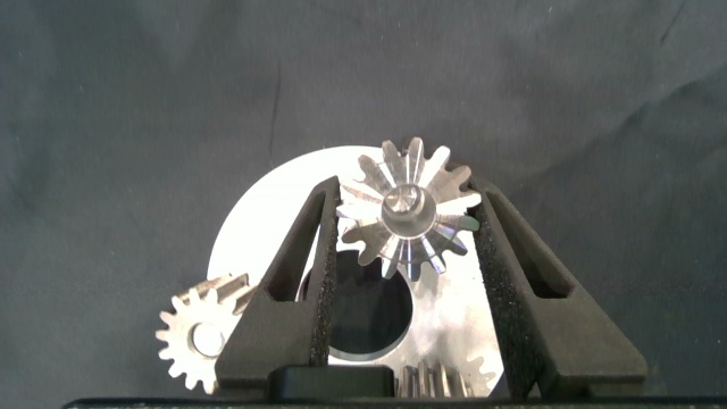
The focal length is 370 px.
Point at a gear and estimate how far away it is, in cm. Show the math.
Position in the image: (407, 203)
Opposite edges: (352, 182), (458, 232)
Size in pixels = sqrt((458 - 352)^2 + (232 - 182)^2) = 117 px
Real size: about 3.4 cm
Distance from the camera = focal length * real size / size in pixels = 370 * 3.4 / 117 = 10.8 cm
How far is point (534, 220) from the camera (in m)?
0.156
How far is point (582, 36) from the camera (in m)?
0.149
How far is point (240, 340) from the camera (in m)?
0.069
